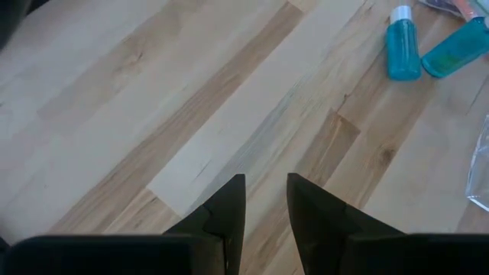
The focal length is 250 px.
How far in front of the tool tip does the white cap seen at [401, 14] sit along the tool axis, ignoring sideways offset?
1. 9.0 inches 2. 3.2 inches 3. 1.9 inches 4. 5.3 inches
1
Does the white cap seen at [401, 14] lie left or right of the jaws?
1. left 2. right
2
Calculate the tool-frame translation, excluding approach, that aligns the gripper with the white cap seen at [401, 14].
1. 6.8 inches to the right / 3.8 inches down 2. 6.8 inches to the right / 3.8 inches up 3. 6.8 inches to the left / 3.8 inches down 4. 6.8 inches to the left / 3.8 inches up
2
